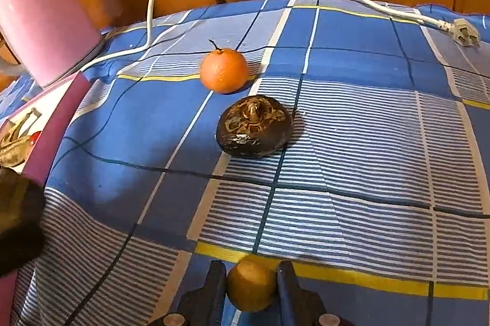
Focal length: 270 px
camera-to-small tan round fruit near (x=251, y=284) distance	10.8 cm
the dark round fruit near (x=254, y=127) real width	4.7 cm
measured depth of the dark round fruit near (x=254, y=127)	15.5 cm
